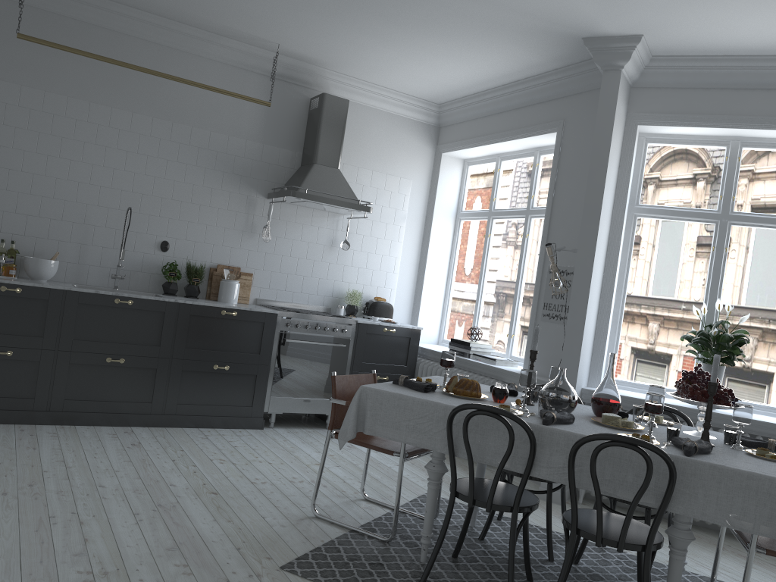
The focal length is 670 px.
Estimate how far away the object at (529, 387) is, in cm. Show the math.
Endpoints: (528, 368), (525, 417)
Real size ≈ 24.3 cm
Size in pixels = √((528 − 525)² + (417 − 368)²) = 49 px
Depth = focal length × real size / size in pixels = 670 × 24.3 / 49 = 332.3 cm
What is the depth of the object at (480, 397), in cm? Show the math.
Endpoints: (441, 392), (488, 397)
Real size ≈ 25.8 cm
Size in pixels = √((488 − 441)² + (397 − 392)²) = 47 px
Depth = focal length × real size / size in pixels = 670 × 25.8 / 47 = 367.8 cm
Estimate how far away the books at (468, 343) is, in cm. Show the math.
Endpoints: (449, 342), (491, 347)
Real size ≈ 40.3 cm
Size in pixels = √((491 − 449)² + (347 − 342)²) = 42 px
Depth = focal length × real size / size in pixels = 670 × 40.3 / 42 = 642.9 cm
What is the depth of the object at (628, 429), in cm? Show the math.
Endpoints: (589, 419), (644, 428)
Real size ≈ 28.0 cm
Size in pixels = √((644 − 589)² + (428 − 419)²) = 56 px
Depth = focal length × real size / size in pixels = 670 × 28.0 / 56 = 335.0 cm
